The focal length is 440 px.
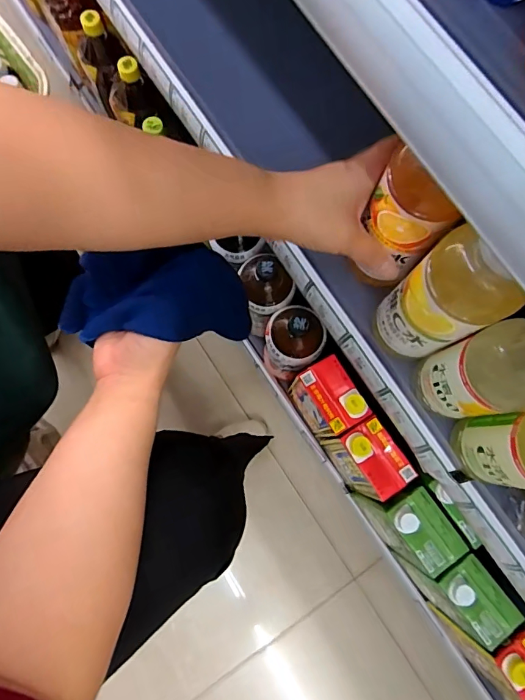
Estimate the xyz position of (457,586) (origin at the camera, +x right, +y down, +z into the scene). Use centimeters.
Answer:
(22.8, 27.5, 51.3)

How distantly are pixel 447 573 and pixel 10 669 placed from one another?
0.462 metres

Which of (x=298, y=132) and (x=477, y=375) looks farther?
(x=298, y=132)

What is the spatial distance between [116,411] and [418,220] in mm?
260

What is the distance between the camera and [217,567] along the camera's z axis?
0.409 m

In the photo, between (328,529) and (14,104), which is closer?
(14,104)

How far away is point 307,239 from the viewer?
1.095 ft

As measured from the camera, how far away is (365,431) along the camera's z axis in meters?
0.561

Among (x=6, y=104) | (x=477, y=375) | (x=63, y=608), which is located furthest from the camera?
(x=477, y=375)

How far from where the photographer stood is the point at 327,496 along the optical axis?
84.6 centimetres

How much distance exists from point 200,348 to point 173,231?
605 millimetres

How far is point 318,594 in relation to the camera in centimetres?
81.0

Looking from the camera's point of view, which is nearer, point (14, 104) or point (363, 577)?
point (14, 104)

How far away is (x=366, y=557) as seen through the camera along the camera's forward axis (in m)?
0.811

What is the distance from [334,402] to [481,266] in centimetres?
32.8

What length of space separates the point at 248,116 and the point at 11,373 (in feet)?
1.392

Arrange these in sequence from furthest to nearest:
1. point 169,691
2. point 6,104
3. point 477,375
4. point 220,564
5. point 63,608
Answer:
point 169,691
point 220,564
point 477,375
point 63,608
point 6,104

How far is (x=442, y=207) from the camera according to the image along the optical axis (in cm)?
29.5

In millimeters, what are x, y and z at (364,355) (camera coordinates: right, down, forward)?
(101, 5, 432)

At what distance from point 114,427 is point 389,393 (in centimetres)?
25.5

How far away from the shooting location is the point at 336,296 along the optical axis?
43.9 centimetres

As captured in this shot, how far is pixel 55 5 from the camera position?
70.7 centimetres

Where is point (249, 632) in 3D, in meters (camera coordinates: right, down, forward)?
(-0.023, 0.510, 0.793)
